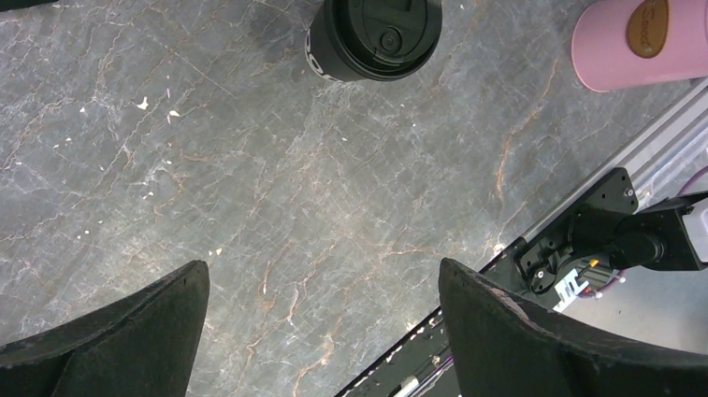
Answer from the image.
the black sip lid lateral position vs fingertips:
Right: 4.3 cm
the black sip lid distance from viewpoint:
27.1 cm
